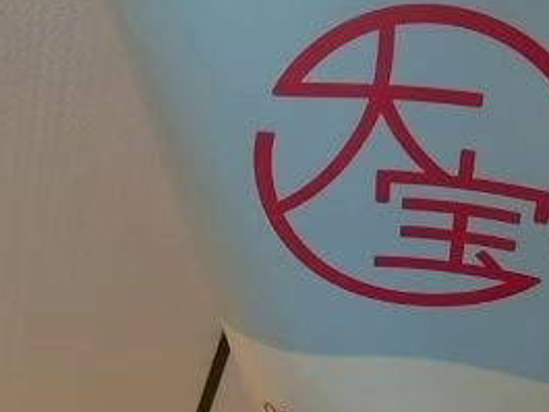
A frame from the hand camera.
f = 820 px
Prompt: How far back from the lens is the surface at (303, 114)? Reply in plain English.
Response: From the viewpoint of this photo, the surface at (303, 114) is 7.6 cm away.

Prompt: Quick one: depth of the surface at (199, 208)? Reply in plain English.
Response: The distance from the camera to the surface at (199, 208) is 8.8 cm.

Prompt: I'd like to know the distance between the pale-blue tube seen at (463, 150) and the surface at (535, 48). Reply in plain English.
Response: Between the pale-blue tube seen at (463, 150) and the surface at (535, 48), the distance is 1.2 cm.

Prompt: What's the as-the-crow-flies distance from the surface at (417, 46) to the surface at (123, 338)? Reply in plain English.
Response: From the surface at (417, 46) to the surface at (123, 338) it is 16.4 cm.

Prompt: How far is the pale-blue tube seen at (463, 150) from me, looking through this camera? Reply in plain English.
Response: In camera coordinates, the pale-blue tube seen at (463, 150) has a depth of 7.5 cm.

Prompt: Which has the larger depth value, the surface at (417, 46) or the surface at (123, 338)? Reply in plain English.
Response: Between the surface at (123, 338) and the surface at (417, 46), the one that lies farther from the camera is the surface at (123, 338).

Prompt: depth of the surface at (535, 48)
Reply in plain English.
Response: The z-distance from the camera to the surface at (535, 48) is 6.8 cm.

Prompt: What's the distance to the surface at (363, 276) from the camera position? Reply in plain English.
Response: In camera coordinates, the surface at (363, 276) has a depth of 8.7 cm.

